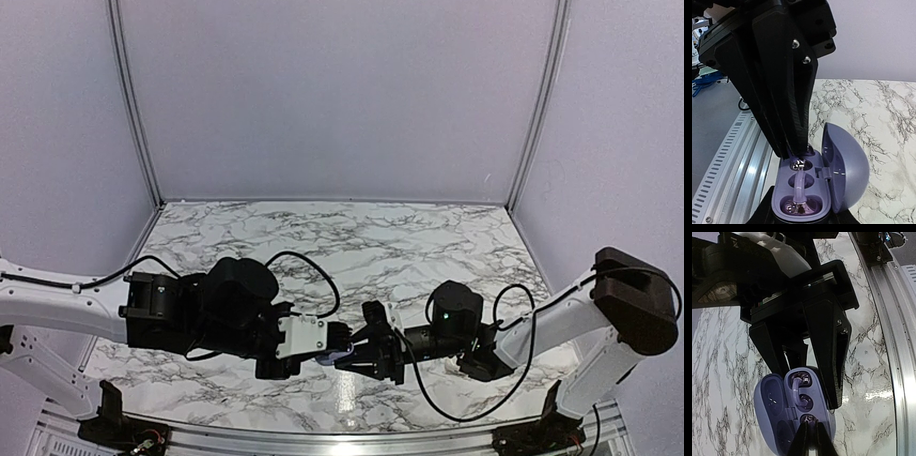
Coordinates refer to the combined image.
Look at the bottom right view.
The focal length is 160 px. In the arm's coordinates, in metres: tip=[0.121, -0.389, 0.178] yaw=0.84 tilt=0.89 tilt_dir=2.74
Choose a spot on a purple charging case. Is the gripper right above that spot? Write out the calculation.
Purple charging case: pixel (768, 400)
Spot straight below the gripper: (851, 416)
Offset right in the picture ≈ -0.024 m
Offset up in the picture ≈ 0.019 m
Picture right, in the arm's axes = (cos(yaw), sin(yaw)) = (cos(0.84), sin(0.84)) = (0.667, 0.745)
Picture up, in the arm's axes = (-sin(yaw), cos(yaw)) = (-0.745, 0.667)
Move = offset right × picture right + offset up × picture up = -0.024 × (0.667, 0.745) + 0.019 × (-0.745, 0.667) = (-0.030, -0.005) m
Target = tip + move = (0.121, -0.389) + (-0.030, -0.005) = (0.091, -0.394) m
Length of the move = √((-0.030)² + (-0.005)²) = 0.030 m
Lined up (within 0.02 m)? 0.030 ≥ 0.02, so no
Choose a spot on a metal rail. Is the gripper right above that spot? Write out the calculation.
Metal rail: pixel (910, 372)
Spot straight below the gripper: (851, 416)
Offset right in the picture ≈ 0.106 m
Offset up in the picture ≈ 0.059 m
Picture right, in the arm's axes = (cos(yaw), sin(yaw)) = (cos(0.84), sin(0.84)) = (0.667, 0.745)
Picture up, in the arm's axes = (-sin(yaw), cos(yaw)) = (-0.745, 0.667)
Move = offset right × picture right + offset up × picture up = 0.106 × (0.667, 0.745) + 0.059 × (-0.745, 0.667) = (0.027, 0.118) m
Target = tip + move = (0.121, -0.389) + (0.027, 0.118) = (0.148, -0.271) m
Length of the move = √(0.027² + 0.118²) = 0.121 m
Lined up (within 0.02 m)? 0.121 ≥ 0.02, so no
